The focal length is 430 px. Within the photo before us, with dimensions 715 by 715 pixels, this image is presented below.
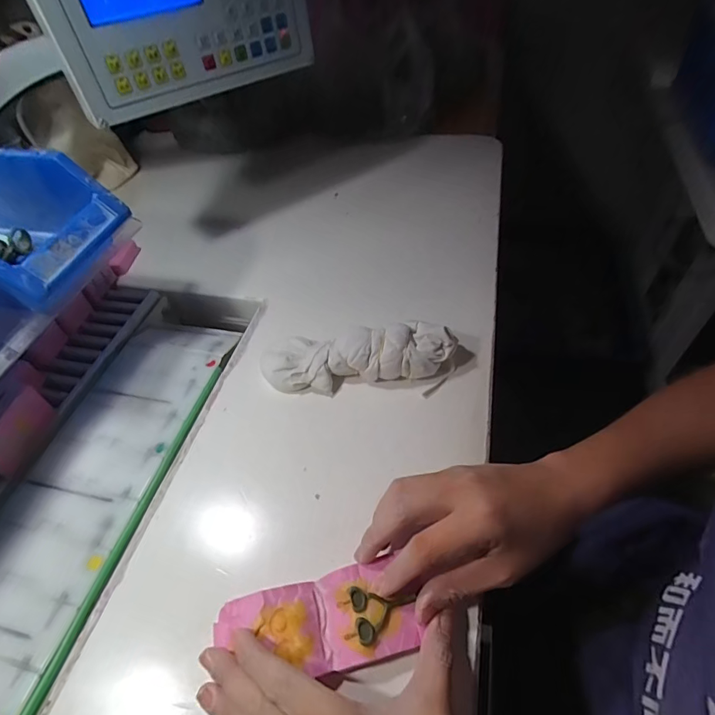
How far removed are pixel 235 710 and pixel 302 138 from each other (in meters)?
0.787

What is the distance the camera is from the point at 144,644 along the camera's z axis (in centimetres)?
70.6

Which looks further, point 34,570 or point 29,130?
point 29,130

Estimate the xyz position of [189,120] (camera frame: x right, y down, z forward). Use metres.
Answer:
(-0.276, -0.390, 0.709)

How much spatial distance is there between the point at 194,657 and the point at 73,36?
85.4 centimetres

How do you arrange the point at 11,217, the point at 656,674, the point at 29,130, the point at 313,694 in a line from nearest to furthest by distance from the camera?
the point at 313,694 < the point at 656,674 < the point at 11,217 < the point at 29,130

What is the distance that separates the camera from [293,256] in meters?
0.598

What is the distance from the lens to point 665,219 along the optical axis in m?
1.071

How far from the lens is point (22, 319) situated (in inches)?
13.57

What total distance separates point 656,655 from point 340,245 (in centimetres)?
52.5

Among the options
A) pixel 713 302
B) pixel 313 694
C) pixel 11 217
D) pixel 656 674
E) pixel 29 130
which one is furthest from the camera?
pixel 713 302

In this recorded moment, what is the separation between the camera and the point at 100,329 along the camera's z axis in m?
0.495

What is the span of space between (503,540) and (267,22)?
1.773ft

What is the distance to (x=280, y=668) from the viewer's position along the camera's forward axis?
247 millimetres

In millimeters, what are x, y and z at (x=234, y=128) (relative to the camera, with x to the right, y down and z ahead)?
(-209, -390, 733)

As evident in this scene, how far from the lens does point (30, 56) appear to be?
0.497 metres

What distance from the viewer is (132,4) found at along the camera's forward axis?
38.5cm

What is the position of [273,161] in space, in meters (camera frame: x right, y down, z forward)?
(-0.158, -0.368, 0.808)

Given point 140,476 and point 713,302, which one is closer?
point 140,476

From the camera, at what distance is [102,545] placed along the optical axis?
32.6 cm

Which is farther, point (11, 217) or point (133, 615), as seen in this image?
point (133, 615)

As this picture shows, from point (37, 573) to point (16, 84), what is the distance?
1.815ft

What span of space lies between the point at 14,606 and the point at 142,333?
0.270 meters
